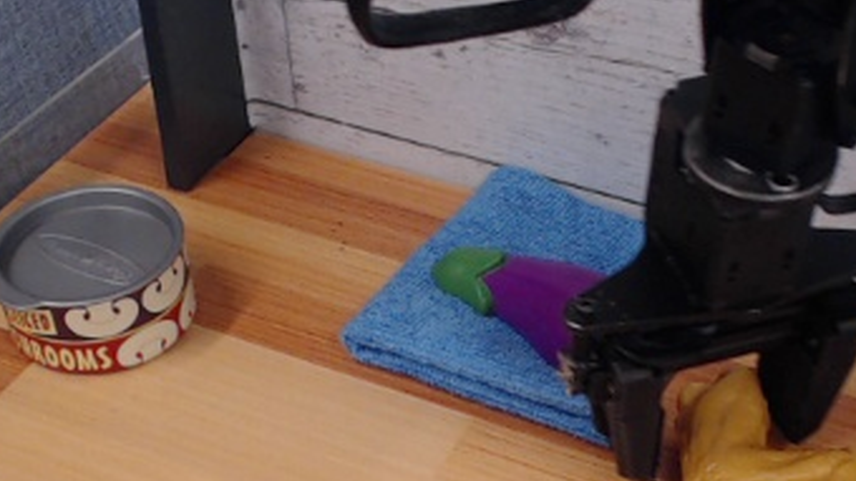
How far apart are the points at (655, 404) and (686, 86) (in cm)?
8.9
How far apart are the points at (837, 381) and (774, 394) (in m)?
0.03
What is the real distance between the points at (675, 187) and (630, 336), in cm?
4.3
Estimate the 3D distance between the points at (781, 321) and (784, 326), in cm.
0.2
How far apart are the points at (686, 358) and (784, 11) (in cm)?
10.5
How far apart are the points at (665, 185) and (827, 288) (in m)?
0.06
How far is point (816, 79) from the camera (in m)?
0.37
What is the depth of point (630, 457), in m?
0.46
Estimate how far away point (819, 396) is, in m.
0.47
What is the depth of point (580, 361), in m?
0.43
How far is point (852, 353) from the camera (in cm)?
45.4
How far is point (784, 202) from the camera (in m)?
0.39
